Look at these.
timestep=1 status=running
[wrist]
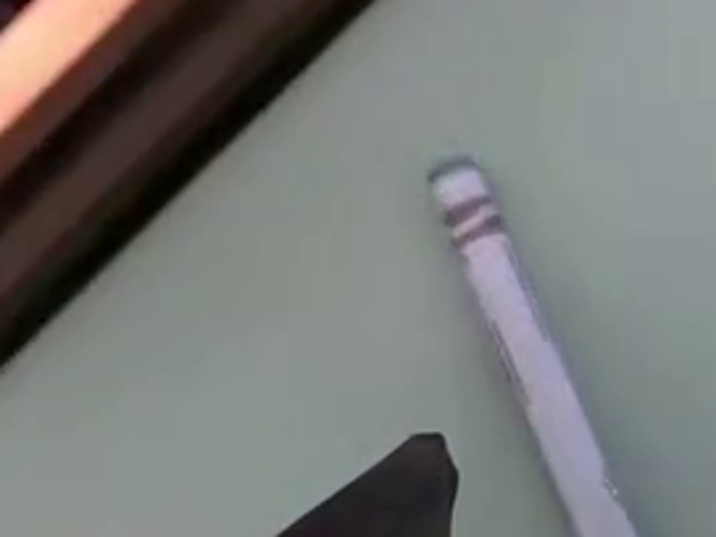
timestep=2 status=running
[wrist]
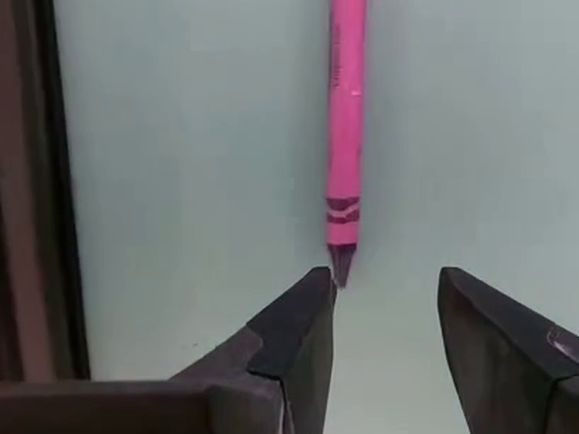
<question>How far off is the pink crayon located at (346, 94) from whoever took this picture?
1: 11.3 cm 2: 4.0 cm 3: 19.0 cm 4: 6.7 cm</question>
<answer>1: 11.3 cm</answer>
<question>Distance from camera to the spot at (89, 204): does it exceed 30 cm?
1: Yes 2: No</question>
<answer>2: No</answer>
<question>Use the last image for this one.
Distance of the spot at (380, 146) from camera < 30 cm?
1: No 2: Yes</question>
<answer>2: Yes</answer>
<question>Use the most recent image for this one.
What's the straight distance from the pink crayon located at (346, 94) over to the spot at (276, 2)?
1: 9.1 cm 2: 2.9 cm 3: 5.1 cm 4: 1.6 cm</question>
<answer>2: 2.9 cm</answer>
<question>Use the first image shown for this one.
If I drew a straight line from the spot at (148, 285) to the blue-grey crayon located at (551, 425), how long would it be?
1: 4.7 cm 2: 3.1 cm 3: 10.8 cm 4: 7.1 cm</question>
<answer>4: 7.1 cm</answer>
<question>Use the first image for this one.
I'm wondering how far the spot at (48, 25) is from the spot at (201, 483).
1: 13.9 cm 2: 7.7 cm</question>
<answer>2: 7.7 cm</answer>
